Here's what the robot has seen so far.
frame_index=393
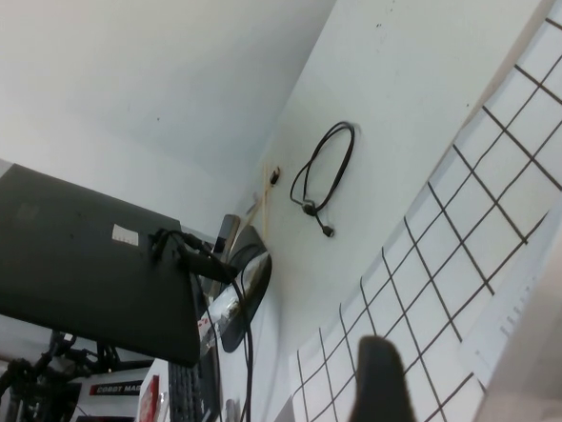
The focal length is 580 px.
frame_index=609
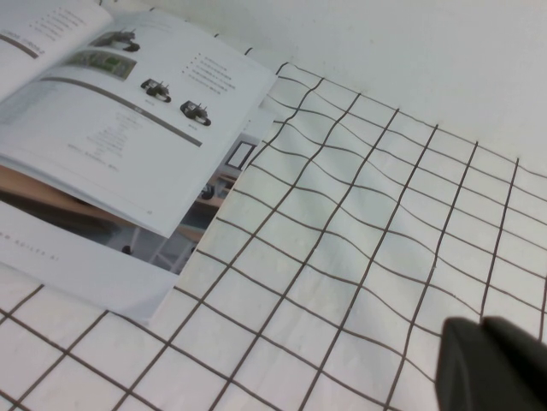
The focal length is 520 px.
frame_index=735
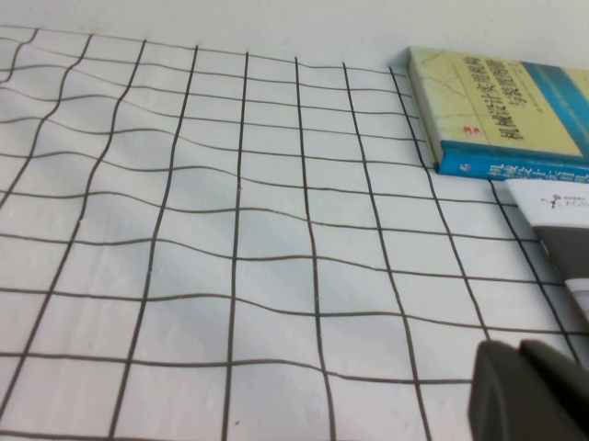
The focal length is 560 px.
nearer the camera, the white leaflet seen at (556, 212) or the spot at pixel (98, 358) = the spot at pixel (98, 358)
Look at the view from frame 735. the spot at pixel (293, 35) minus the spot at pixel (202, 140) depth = 4.3 inches
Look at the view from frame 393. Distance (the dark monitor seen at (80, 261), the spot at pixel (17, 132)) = 22.9 inches
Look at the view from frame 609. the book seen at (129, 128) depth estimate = 17.7 inches
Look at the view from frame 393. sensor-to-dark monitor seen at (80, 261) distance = 29.5 inches
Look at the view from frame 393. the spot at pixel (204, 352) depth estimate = 36.7 inches
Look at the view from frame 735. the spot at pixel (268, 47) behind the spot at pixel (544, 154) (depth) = 4.4 inches
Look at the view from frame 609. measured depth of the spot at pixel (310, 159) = 19.4 inches
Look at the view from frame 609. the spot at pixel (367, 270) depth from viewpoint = 16.2 inches
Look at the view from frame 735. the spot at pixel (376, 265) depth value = 13.3 inches
